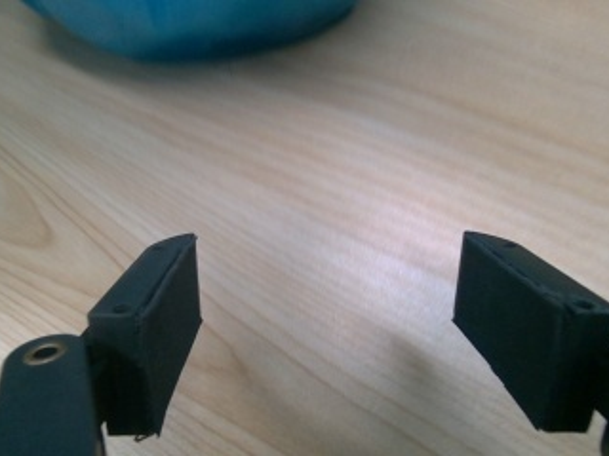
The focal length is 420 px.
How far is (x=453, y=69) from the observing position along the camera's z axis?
0.182 meters

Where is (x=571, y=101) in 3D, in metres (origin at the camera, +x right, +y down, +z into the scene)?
(0.109, -0.052, 0.172)

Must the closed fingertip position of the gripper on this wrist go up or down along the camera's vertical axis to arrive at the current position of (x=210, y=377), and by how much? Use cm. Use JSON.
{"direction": "down", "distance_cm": 3.5}

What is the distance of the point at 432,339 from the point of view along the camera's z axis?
12.2 cm

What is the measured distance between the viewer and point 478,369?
117 millimetres

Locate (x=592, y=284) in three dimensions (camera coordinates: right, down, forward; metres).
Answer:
(0.090, 0.017, 0.131)

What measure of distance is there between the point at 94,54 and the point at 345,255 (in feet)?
0.493

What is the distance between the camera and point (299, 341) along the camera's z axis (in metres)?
0.121

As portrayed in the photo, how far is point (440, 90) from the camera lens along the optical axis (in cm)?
17.5

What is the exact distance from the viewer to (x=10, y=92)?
0.566 ft

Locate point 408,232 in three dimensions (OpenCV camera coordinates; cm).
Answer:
(3.4, 0.2, 14.0)

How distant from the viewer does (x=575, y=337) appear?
65 mm

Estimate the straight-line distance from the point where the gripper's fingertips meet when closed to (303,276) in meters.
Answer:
0.021

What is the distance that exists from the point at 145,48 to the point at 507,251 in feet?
0.518

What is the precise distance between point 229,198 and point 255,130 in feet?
0.110

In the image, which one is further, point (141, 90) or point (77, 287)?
point (141, 90)

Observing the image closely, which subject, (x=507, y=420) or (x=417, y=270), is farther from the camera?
(x=417, y=270)

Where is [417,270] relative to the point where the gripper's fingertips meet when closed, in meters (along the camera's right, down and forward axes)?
(0.031, 0.007, 0.020)

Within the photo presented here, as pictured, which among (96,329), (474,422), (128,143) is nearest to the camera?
(96,329)

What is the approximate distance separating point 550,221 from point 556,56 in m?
0.091

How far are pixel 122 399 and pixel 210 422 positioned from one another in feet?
0.165

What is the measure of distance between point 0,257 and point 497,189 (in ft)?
0.563

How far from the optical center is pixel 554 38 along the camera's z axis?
0.193m

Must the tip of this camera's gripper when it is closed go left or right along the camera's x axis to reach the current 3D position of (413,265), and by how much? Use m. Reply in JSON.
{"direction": "right", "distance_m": 0.030}

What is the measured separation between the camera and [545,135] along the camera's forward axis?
6.39 inches

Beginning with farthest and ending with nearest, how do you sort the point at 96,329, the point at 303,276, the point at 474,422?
1. the point at 303,276
2. the point at 474,422
3. the point at 96,329

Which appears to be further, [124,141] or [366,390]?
[124,141]
